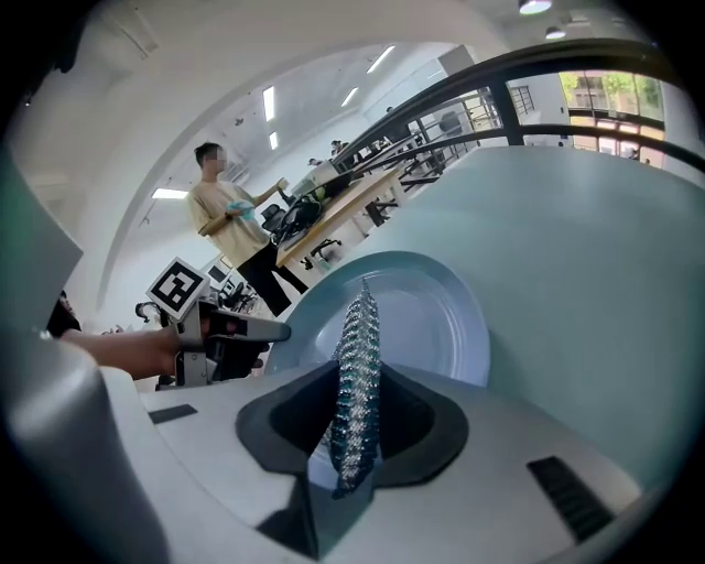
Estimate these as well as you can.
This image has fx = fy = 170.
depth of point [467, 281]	158mm
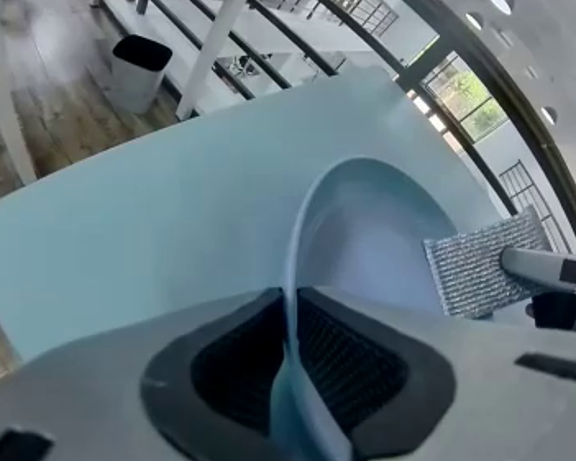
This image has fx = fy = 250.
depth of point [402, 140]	373mm
